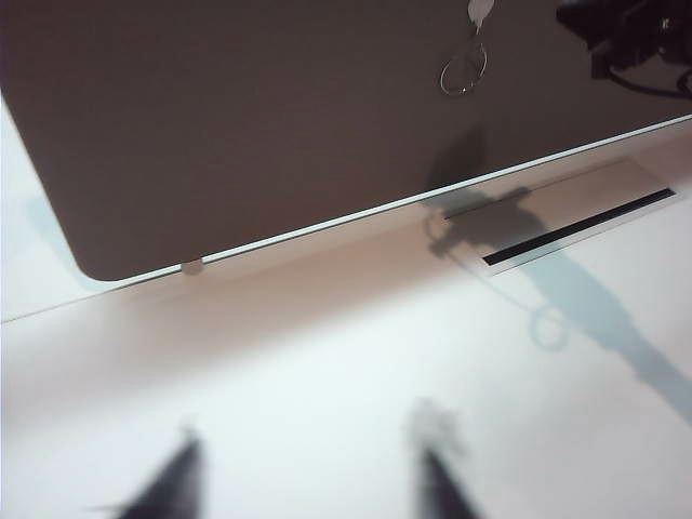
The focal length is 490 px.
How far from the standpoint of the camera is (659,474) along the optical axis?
1.436ft

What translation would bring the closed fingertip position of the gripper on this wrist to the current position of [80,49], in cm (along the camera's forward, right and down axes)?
(23.6, -17.5, -18.0)

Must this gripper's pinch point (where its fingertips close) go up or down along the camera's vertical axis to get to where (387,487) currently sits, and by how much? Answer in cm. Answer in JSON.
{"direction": "down", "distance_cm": 14.9}

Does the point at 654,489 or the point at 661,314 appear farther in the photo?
the point at 661,314

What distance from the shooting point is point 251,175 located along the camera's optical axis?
1.575 ft

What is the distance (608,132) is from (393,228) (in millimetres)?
414

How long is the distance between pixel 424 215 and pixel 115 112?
39.3 cm

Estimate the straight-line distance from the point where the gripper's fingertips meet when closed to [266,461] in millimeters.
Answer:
347

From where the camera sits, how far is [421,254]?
59.9 centimetres

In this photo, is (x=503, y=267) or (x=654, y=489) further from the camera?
(x=503, y=267)

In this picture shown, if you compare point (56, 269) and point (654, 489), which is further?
point (56, 269)

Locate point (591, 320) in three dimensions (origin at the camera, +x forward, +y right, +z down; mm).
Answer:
(554, 266, 67)

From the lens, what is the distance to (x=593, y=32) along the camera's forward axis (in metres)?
0.385

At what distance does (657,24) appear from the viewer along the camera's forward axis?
0.327 m

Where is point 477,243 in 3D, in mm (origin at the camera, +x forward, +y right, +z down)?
(623, 155, -22)

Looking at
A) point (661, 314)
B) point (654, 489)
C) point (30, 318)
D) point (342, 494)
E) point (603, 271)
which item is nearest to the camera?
point (342, 494)

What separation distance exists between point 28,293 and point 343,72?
0.384m

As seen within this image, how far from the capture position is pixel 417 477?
1.361ft

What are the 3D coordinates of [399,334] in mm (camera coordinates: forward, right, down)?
(514, 46, 77)

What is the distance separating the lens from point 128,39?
0.342m

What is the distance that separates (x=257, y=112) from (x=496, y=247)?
1.129ft

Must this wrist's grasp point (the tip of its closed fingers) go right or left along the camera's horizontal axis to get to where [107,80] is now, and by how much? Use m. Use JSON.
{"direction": "left", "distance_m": 0.168}

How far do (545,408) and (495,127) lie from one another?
345 millimetres

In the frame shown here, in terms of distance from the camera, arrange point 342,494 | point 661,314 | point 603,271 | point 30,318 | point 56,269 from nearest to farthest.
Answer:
1. point 342,494
2. point 30,318
3. point 56,269
4. point 661,314
5. point 603,271

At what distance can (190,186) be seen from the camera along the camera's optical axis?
0.454 meters

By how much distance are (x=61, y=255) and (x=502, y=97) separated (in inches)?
21.02

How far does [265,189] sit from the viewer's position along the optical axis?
1.646 ft
